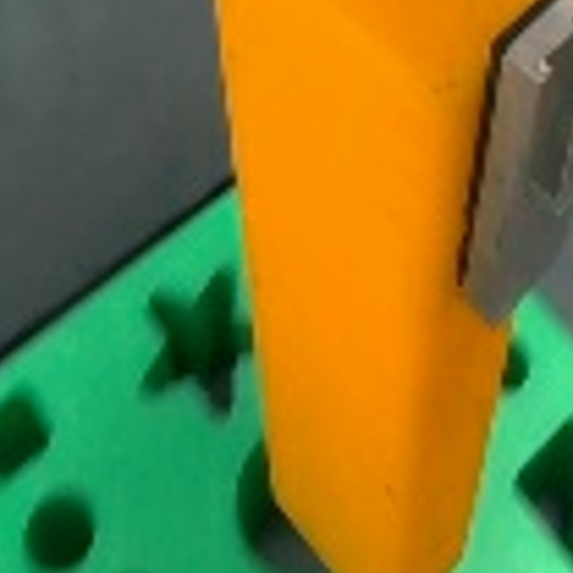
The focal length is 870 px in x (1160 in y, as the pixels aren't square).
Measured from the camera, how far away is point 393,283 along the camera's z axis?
0.442 ft

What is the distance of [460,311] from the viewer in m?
0.141

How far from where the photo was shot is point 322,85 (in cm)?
12.4

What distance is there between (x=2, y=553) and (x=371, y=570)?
0.557 feet

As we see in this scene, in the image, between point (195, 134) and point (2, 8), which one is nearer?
point (2, 8)

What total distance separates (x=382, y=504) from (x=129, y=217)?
280 mm

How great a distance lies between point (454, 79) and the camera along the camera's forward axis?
107 mm

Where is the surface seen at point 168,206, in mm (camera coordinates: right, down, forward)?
(-60, -30, 443)

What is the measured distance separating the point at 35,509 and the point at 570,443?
8.31 inches

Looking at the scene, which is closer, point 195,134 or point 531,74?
point 531,74

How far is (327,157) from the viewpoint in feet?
0.433

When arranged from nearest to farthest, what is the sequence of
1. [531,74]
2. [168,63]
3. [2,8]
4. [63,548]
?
1. [531,74]
2. [63,548]
3. [2,8]
4. [168,63]

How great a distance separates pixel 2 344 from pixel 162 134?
109 mm

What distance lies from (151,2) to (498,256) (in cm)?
34.3

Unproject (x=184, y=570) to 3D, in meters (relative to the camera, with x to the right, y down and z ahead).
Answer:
(-0.037, 0.077, 0.313)

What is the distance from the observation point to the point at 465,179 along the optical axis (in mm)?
116

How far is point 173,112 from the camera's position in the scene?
44.1 centimetres

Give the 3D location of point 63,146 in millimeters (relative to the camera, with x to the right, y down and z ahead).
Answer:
(-106, -50, 419)

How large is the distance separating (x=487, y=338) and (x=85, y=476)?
214 millimetres

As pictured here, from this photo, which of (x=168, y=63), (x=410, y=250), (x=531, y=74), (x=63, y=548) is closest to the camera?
(x=531, y=74)

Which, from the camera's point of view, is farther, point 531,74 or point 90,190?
point 90,190

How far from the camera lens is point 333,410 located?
0.579ft

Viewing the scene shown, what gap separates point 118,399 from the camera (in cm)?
34.6
